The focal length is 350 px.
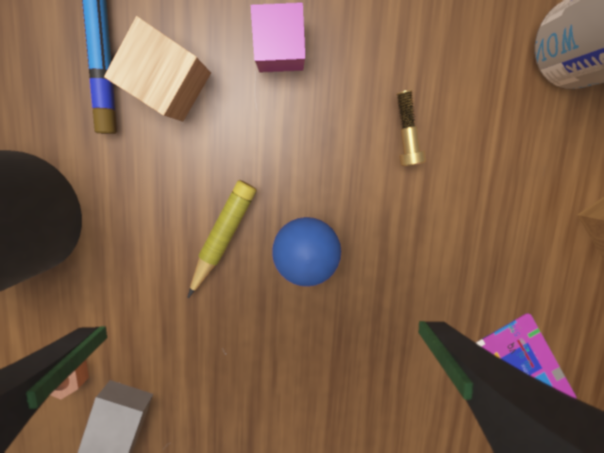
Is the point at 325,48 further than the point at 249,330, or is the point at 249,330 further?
the point at 249,330

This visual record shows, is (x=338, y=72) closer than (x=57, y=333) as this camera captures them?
Yes

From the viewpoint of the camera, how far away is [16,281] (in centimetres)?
19.6

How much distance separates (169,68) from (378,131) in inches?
5.05

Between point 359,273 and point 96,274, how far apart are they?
180 millimetres

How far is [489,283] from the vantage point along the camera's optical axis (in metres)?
0.250

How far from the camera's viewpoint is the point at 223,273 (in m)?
0.243

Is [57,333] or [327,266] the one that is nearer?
[327,266]

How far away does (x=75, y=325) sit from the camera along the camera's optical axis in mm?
247

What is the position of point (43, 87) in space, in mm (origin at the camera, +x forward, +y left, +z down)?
(217, 159, -86)

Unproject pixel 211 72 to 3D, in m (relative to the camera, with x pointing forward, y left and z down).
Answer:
(0.218, 0.056, -0.095)

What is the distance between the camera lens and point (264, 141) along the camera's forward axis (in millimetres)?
227

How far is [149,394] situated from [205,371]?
0.044 metres

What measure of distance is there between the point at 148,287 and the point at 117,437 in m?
0.106

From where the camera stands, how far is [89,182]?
229 mm

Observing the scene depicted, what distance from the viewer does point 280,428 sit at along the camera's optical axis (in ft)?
0.878

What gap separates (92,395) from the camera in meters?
0.258
